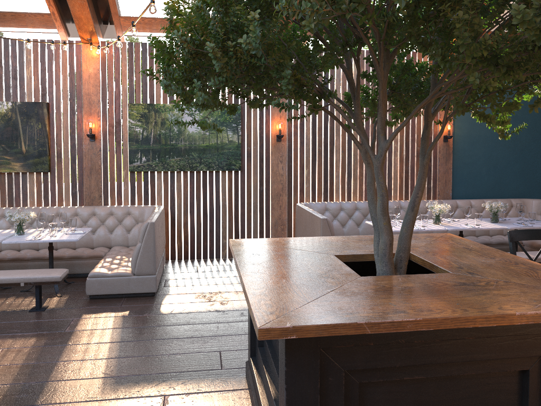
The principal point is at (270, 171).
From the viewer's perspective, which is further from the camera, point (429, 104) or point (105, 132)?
point (105, 132)

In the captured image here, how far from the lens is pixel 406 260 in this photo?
2.74 meters

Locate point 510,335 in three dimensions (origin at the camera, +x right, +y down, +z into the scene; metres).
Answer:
(1.06, 0.73, 2.07)

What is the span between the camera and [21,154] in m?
6.59

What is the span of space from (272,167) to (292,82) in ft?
15.9

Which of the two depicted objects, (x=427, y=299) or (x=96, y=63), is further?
(x=96, y=63)

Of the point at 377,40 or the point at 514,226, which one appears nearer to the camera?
the point at 377,40

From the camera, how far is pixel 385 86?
2.56m

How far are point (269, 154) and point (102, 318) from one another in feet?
11.4

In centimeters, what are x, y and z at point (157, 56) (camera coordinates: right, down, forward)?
(-68, -69, 282)

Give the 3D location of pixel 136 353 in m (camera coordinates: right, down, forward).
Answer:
(-1.10, 1.49, 3.84)

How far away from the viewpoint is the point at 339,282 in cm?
238

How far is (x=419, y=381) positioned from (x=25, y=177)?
6237mm

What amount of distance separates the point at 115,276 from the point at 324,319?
3941mm

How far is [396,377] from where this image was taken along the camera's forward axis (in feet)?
6.84

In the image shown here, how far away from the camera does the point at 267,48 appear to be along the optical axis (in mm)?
2465

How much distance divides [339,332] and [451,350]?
24.2 inches

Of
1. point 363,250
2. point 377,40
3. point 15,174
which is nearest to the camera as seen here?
point 377,40

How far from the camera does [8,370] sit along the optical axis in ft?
11.6

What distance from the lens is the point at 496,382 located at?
2.20 metres

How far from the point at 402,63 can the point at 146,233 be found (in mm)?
3294

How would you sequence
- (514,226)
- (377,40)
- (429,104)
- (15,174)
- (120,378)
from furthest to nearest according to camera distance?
(15,174) → (514,226) → (120,378) → (429,104) → (377,40)

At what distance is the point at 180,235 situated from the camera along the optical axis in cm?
705
